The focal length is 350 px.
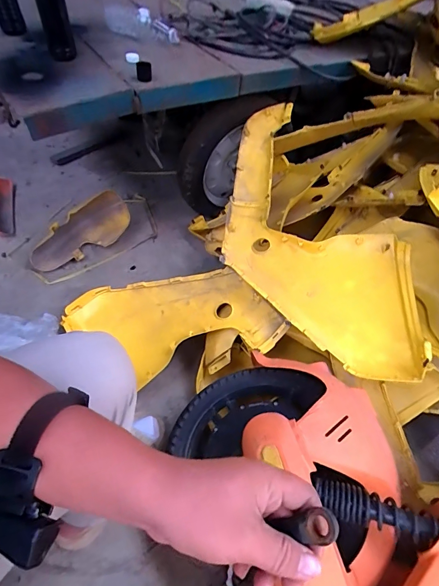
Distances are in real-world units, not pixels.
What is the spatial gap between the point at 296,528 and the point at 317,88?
138.2cm

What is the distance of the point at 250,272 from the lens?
878 millimetres

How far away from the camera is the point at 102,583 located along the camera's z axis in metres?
0.656

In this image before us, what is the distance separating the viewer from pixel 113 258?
3.869 ft

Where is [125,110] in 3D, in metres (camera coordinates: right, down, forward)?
(-0.221, -0.428, 0.828)

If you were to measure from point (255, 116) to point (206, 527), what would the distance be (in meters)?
1.184

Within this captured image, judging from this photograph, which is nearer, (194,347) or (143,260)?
(194,347)

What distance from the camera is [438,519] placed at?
1.636 feet

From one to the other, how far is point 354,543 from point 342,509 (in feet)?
0.208

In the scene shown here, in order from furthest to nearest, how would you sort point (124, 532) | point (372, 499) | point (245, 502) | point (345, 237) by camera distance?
point (345, 237)
point (124, 532)
point (372, 499)
point (245, 502)

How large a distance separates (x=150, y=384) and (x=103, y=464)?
68.1 cm

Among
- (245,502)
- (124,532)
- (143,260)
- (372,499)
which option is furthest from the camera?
(143,260)

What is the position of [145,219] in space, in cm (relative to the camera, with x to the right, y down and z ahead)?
(-27.7, -27.7, 132.2)

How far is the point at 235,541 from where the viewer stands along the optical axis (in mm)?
232

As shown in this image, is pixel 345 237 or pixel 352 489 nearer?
pixel 352 489

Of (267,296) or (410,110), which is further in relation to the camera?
(410,110)

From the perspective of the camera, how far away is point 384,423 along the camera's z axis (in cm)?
76.2

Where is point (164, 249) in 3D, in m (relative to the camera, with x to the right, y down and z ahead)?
(-0.198, -0.155, 1.264)

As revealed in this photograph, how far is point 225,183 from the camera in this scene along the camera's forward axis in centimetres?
134.7

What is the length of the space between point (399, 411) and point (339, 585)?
1.421 feet

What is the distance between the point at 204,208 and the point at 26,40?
0.725 m

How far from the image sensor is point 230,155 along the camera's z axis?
1.277 m

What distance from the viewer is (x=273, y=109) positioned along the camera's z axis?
3.792 feet
